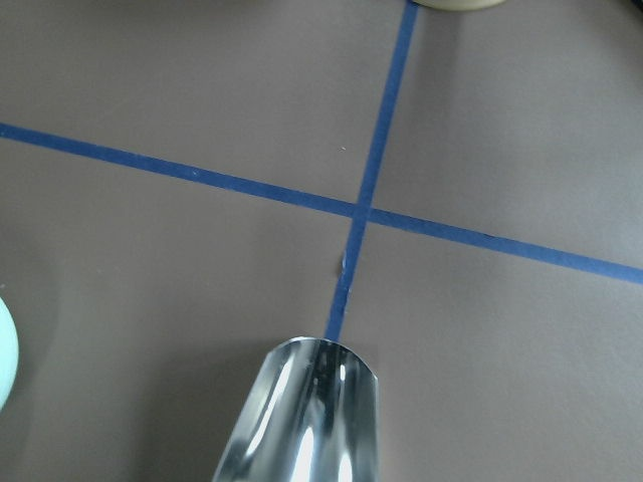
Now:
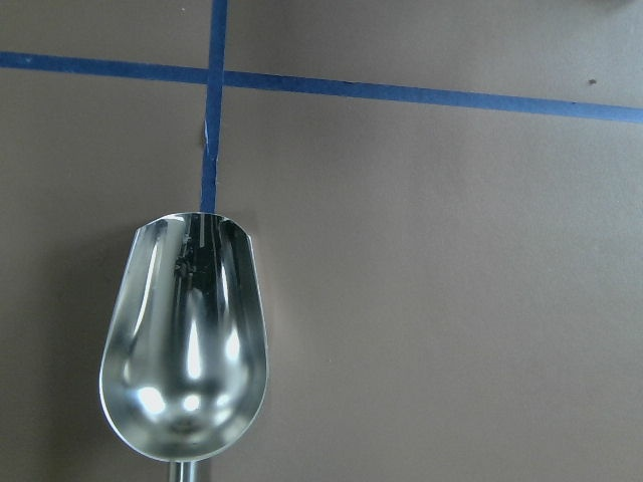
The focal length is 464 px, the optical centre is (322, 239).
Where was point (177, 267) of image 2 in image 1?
[299, 392]
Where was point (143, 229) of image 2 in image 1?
[273, 352]
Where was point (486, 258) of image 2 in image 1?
[611, 436]
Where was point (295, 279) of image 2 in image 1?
[408, 423]
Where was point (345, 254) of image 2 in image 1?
[462, 406]
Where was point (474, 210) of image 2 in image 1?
[603, 382]
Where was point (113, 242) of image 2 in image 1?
[236, 353]
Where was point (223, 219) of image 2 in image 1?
[348, 351]
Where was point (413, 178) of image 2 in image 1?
[542, 339]
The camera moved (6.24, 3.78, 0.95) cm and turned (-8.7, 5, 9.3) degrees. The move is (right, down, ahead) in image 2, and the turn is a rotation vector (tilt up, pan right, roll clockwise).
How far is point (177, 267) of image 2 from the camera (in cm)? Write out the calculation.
In image 1: (299, 392)
Lens distortion: small
Without the rotation = (299, 392) rotated by (8.7, -5, -9.3) degrees = (279, 323)
Disparity in x = 279 − 177 = 102 px
Pixels from centre = 279 − 322 = -43 px
Depth = (focal length × move right − pixels from centre × move ahead) ÷ disparity = (464 × 6.24 − (-43) × 0.95) ÷ 102 = (2895.36 − (-40.85)) ÷ 102 = 2936.21 ÷ 102 = 28.8 cm
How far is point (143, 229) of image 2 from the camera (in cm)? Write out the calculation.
In image 1: (273, 352)
Lens distortion: small
Without the rotation = (273, 352) rotated by (8.7, -5, -9.3) degrees = (247, 290)
Disparity in x = 247 − 143 = 104 px
Pixels from centre = 247 − 322 = -75 px
Depth = (focal length × move right − pixels from centre × move ahead) ÷ disparity = (464 × 6.24 − (-75) × 0.95) ÷ 104 = (2895.36 − (-71.25)) ÷ 104 = 2966.61 ÷ 104 = 28.5 cm
